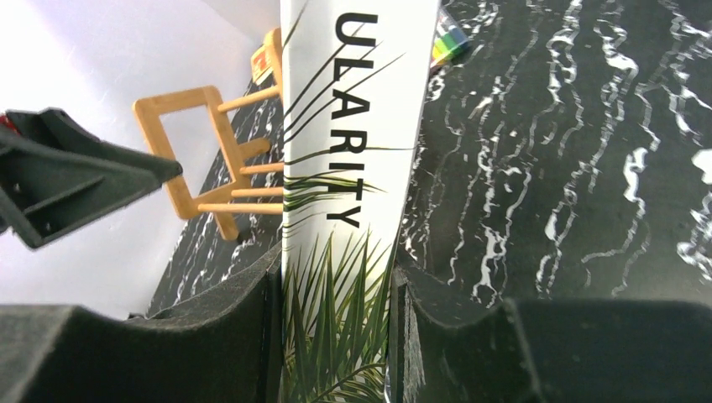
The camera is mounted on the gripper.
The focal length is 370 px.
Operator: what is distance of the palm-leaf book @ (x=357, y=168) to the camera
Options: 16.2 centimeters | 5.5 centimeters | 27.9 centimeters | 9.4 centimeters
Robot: 9.4 centimeters
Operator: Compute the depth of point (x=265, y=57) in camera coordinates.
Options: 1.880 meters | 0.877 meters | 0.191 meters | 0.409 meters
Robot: 0.877 meters
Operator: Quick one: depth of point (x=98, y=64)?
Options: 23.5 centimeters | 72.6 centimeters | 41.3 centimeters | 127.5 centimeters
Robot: 72.6 centimeters
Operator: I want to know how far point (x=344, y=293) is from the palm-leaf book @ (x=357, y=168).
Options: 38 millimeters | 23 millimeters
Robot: 38 millimeters
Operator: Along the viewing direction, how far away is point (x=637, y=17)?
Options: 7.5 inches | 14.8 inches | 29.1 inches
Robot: 14.8 inches
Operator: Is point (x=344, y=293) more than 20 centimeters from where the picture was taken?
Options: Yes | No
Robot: No
